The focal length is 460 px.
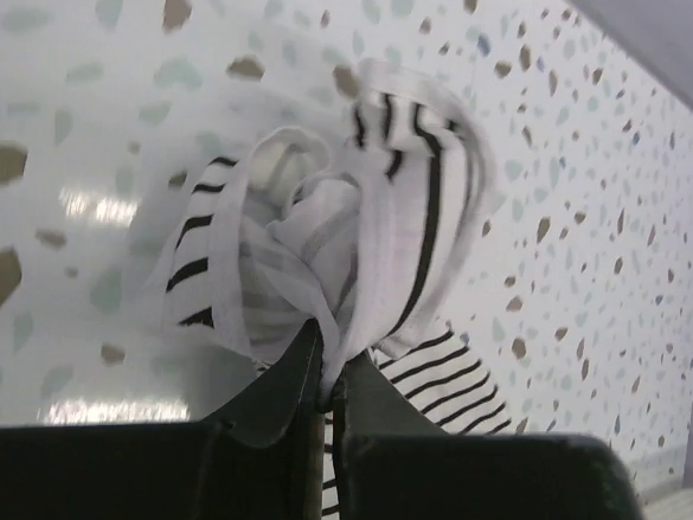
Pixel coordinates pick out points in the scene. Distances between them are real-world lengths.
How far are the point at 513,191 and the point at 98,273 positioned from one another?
0.963 feet

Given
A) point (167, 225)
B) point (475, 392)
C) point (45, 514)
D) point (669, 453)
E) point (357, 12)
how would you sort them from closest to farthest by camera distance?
1. point (45, 514)
2. point (167, 225)
3. point (357, 12)
4. point (475, 392)
5. point (669, 453)

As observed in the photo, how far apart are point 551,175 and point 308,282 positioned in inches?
12.62

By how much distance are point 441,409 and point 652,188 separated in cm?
37.0

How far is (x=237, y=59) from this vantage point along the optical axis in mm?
231

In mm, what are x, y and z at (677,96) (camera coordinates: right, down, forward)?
(386, -191, 522)

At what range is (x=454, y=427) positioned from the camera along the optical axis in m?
0.336

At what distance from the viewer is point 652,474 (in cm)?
54.4

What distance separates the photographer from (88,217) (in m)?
0.200

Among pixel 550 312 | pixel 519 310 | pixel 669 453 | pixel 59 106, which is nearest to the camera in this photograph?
pixel 59 106

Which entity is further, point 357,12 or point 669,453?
point 669,453

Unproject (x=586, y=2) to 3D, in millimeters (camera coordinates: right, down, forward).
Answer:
(217, -232, 404)

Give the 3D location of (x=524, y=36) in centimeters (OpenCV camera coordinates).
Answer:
(14.0, -17.7, 35.6)

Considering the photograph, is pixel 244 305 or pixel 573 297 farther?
pixel 573 297

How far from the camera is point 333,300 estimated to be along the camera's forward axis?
132 millimetres

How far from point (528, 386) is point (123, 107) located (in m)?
0.360

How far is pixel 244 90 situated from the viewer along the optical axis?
0.769 ft

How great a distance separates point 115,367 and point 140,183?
8.4 cm

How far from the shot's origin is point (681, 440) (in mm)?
589

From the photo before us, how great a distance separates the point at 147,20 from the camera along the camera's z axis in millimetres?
207

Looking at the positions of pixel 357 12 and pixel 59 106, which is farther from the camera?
pixel 357 12

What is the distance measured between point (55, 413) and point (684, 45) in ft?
2.036

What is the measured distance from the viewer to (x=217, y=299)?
0.165m
